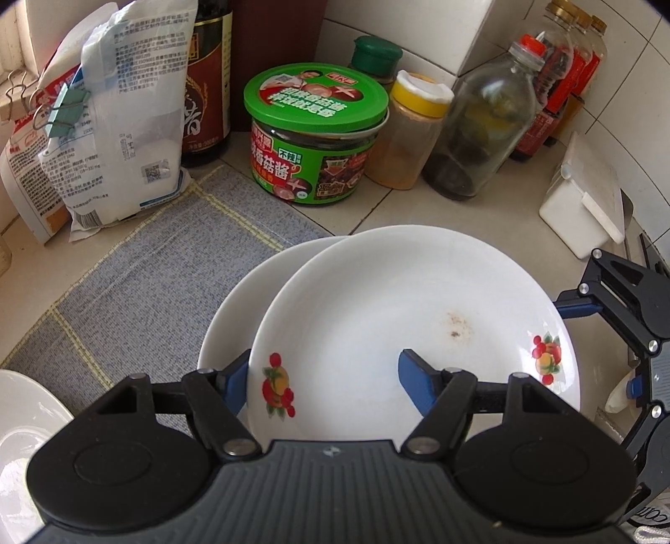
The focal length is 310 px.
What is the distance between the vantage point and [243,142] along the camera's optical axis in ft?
0.839

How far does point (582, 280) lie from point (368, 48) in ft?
0.757

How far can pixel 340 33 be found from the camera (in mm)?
241

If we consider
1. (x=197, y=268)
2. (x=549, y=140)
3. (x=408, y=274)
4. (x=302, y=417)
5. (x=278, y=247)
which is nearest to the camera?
(x=302, y=417)

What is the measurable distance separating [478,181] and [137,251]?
0.296 m

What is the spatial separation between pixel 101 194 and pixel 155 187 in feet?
0.135

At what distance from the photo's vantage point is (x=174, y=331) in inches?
6.76

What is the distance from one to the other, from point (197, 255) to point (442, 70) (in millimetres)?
254

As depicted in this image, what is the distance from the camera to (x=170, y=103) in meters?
0.156

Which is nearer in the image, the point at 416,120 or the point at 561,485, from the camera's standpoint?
the point at 561,485

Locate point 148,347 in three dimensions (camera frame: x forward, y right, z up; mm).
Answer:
(163, -111, -40)

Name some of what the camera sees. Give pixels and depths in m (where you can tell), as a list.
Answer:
- yellow-capped spice jar (406, 130): 0.222 m
- green-lidded sauce jar (314, 138): 0.181 m
- white box (582, 201): 0.246 m
- top plate (377, 318): 0.166 m
- glass bottle (482, 126)
- grey mat (138, 285): 0.179 m

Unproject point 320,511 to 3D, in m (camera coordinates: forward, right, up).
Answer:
(0.041, -0.002, -0.038)

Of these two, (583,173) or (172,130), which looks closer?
(172,130)

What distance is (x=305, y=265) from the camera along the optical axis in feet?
0.499

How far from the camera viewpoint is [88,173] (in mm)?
150

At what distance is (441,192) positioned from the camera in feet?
0.922

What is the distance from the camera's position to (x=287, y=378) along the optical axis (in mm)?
142
